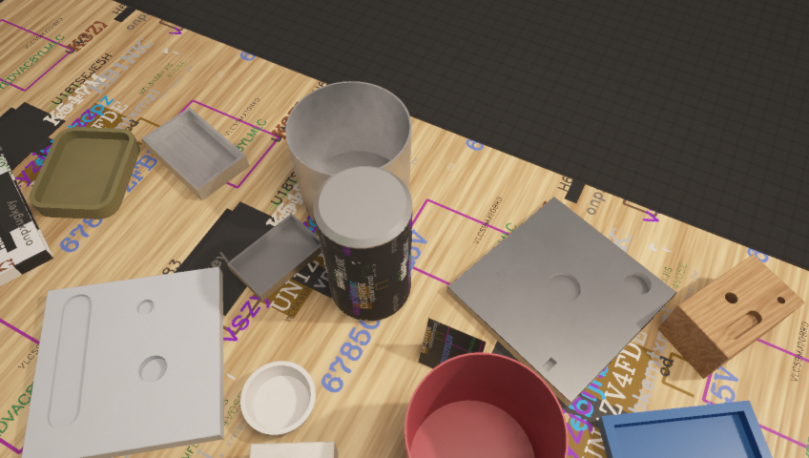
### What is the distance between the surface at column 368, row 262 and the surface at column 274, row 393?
About 5.2 inches

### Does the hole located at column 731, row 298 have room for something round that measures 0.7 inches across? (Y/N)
N

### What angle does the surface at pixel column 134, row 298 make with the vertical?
About 89 deg

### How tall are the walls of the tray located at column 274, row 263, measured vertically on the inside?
About 0.3 inches

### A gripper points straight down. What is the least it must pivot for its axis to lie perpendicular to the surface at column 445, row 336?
About 72 deg

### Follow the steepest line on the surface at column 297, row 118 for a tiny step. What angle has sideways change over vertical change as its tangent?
About 0 deg

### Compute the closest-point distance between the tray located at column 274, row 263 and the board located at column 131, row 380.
About 0.3 inches

